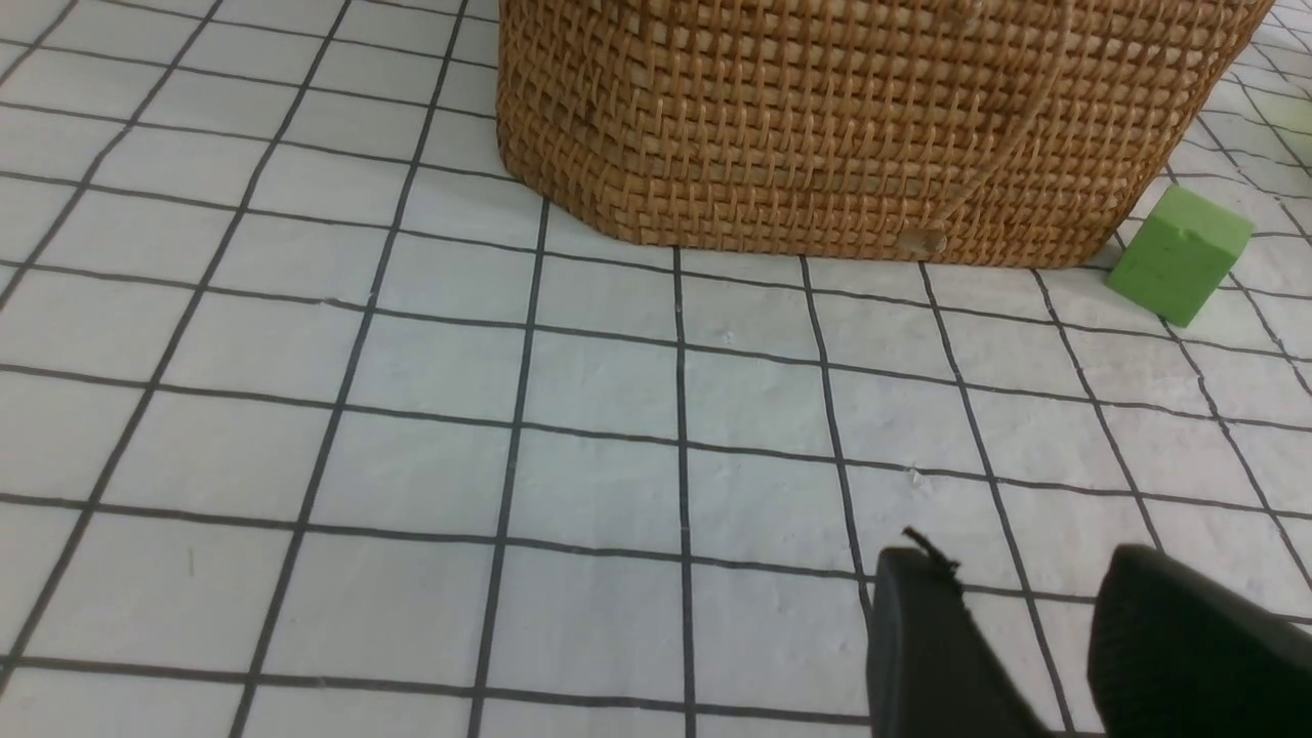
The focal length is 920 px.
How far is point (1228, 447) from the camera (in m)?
0.305
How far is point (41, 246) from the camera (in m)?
0.264
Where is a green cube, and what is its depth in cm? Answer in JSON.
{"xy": [1179, 254], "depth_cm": 33.8}
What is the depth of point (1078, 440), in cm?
29.3
